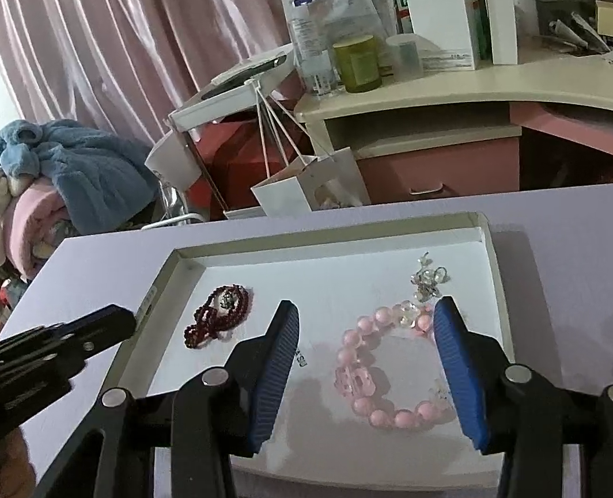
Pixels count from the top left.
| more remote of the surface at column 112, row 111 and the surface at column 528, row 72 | The surface at column 112, row 111. |
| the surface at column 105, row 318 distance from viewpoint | 186mm. |
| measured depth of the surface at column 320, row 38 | 554mm. |
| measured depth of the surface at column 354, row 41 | 542mm. |
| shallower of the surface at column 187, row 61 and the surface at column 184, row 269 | The surface at column 184, row 269. |
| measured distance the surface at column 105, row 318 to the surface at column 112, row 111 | 1249mm. |
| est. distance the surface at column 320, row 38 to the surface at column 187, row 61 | 531mm. |
